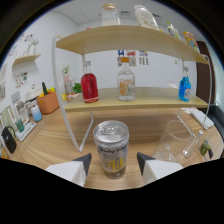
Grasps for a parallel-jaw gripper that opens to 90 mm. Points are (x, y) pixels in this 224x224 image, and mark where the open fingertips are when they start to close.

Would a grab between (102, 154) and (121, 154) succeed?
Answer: No

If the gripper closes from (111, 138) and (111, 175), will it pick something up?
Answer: No

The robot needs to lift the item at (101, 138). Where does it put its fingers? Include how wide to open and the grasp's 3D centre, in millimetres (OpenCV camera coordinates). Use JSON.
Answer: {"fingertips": [[90, 145], [133, 141]], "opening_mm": 72, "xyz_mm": [0, 52, 139]}

